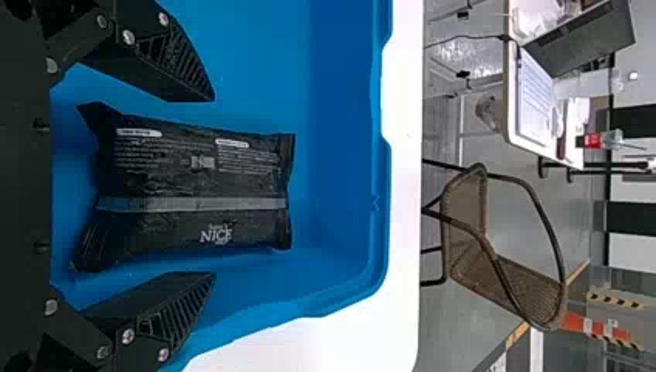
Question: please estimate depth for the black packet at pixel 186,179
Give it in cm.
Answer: It's 18.7 centimetres away.

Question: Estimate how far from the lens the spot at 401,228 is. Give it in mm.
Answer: About 428 millimetres from the camera.

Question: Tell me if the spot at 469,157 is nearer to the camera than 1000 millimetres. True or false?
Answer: false

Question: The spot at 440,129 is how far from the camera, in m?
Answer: The spot at 440,129 sits about 2.091 metres away.

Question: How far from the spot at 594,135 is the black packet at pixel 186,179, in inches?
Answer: That's roughly 73.7 inches.

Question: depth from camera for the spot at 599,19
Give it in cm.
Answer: It's about 85.1 centimetres away.

